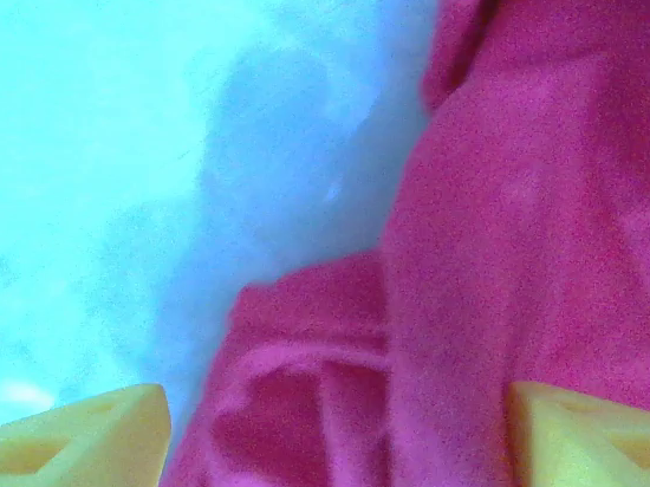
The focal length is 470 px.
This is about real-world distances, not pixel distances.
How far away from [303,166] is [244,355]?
0.147 feet

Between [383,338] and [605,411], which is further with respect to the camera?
[383,338]

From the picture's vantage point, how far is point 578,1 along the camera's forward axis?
95 millimetres

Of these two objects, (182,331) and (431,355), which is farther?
(182,331)

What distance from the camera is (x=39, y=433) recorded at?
0.072 m

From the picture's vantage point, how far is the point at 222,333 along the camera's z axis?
0.112 metres

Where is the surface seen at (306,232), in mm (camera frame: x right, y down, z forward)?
(-4, -3, 108)

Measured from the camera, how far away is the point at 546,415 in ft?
0.251

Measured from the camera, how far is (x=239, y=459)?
4.11 inches

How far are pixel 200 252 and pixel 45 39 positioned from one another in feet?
0.170

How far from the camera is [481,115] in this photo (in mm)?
96

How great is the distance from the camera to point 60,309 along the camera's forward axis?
0.105 meters

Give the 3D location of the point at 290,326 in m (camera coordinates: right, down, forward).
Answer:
(-0.008, 0.019, 0.106)

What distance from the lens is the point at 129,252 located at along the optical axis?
103mm

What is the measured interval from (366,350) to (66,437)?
2.28 inches

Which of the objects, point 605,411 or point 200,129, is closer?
point 605,411

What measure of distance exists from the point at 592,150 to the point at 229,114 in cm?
8.0

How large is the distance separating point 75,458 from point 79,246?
51 mm

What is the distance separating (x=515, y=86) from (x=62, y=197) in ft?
0.323

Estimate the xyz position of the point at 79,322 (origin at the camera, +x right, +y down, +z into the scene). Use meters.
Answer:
(-0.056, 0.018, 0.106)

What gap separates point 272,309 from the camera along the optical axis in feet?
0.352
